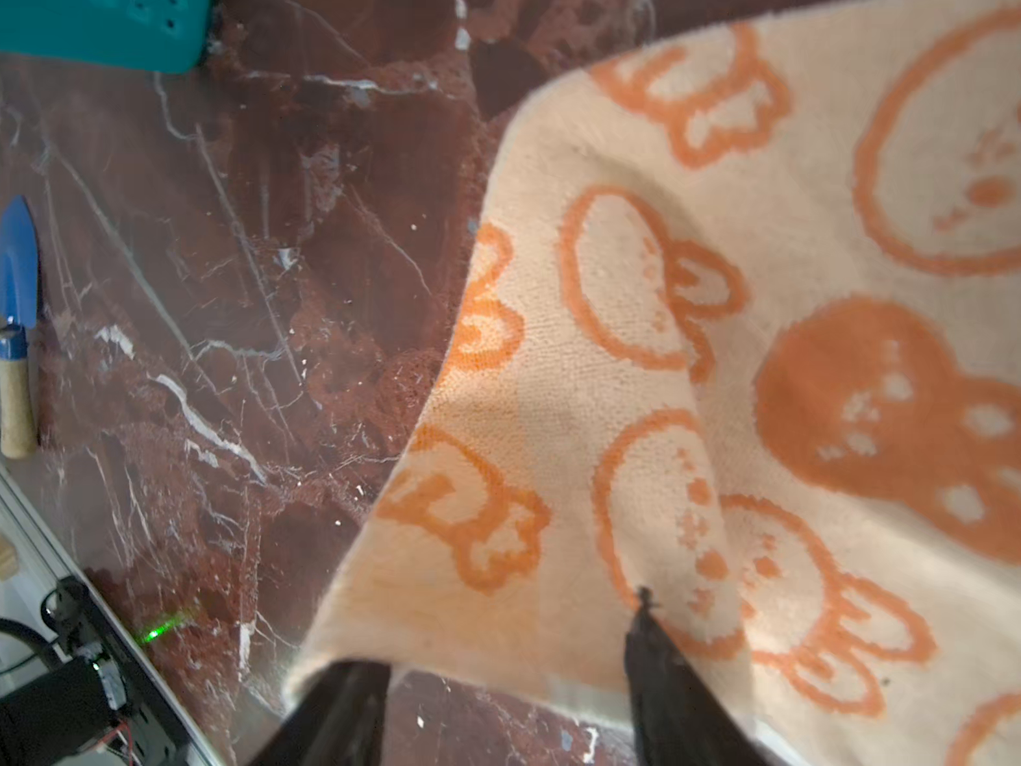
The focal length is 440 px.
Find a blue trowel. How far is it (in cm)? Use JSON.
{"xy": [14, 283], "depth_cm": 35.2}
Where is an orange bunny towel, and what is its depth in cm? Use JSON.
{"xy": [785, 399], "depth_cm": 11.8}
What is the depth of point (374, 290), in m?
0.19
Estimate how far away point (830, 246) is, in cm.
10.9
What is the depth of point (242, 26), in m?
0.20
